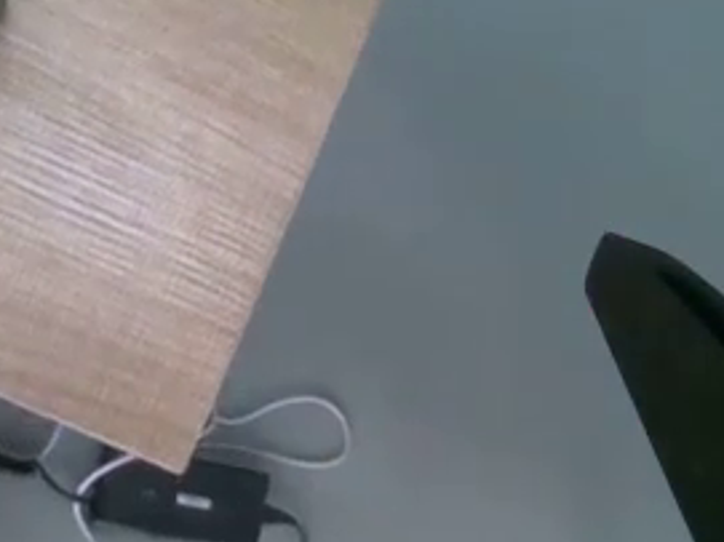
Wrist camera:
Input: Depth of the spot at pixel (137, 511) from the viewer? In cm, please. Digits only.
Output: 96.7
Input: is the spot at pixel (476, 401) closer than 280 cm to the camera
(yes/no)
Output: yes
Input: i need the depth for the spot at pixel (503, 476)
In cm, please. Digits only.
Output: 120.5
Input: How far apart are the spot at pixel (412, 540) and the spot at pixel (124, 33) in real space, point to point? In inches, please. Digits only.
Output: 36.3
